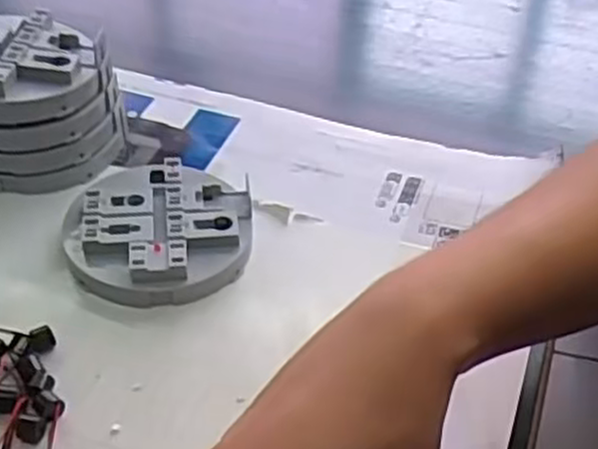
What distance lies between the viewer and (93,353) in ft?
1.293

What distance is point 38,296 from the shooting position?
42.3 centimetres

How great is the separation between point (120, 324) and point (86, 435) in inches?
2.74

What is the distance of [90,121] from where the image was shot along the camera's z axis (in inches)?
19.28

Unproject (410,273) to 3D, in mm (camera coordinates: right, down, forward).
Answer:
(40, 18, 278)

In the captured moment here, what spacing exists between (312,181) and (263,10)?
28.9 cm

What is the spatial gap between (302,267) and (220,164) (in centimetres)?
10.7

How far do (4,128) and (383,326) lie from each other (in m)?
0.288

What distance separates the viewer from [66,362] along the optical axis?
0.389m

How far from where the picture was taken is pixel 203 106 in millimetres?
563

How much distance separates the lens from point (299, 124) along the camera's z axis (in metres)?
0.553

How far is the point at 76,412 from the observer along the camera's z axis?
0.369 meters

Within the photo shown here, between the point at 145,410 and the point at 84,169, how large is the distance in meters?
0.180

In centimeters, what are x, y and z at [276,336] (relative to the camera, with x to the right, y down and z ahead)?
(-1.1, 5.9, 40.5)

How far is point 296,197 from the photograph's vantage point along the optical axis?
494 millimetres

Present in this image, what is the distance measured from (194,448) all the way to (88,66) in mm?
248

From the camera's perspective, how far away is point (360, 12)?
0.701 meters

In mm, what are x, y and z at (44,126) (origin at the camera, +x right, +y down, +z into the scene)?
(-143, -54, 467)
